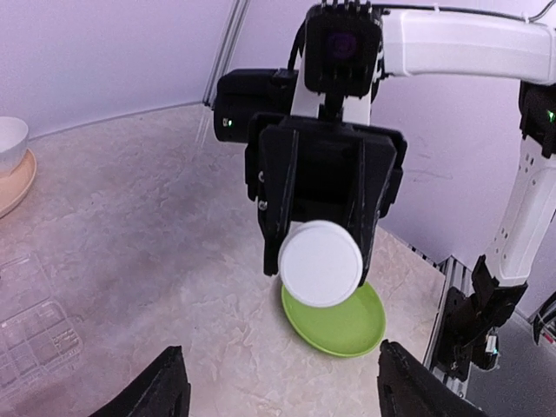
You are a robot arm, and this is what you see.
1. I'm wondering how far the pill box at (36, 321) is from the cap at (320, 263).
0.306 metres
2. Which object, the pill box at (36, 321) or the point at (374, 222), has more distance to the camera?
the pill box at (36, 321)
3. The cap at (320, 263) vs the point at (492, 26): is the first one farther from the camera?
no
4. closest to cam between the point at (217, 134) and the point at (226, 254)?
the point at (217, 134)
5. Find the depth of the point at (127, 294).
0.302 metres
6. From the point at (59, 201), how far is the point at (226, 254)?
0.251 metres
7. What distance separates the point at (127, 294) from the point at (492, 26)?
0.439 metres
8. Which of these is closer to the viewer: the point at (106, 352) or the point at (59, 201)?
the point at (106, 352)
